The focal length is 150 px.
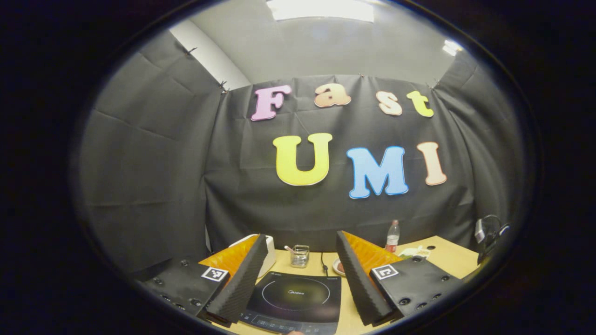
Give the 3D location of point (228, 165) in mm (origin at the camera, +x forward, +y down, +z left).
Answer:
(951, -35, 477)

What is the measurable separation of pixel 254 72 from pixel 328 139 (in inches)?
104.42

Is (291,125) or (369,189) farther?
(291,125)

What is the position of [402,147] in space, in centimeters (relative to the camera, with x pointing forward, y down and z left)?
(78.9, -16.5, -68.8)

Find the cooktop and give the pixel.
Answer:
(294,298)

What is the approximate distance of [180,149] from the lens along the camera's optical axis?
0.75m

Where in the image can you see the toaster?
(269, 257)

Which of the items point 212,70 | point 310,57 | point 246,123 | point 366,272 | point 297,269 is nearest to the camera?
point 366,272

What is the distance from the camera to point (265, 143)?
0.95m

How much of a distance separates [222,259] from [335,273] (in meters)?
0.65

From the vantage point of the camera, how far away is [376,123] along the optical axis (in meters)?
0.85

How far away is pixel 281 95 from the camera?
1052mm

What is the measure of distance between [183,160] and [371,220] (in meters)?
1.23

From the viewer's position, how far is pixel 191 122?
2.772ft

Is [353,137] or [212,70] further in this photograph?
[212,70]

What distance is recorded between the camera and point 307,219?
0.80 metres

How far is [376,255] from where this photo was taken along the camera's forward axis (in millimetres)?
85

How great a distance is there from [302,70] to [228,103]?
6.139 feet

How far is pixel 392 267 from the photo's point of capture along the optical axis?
0.06m
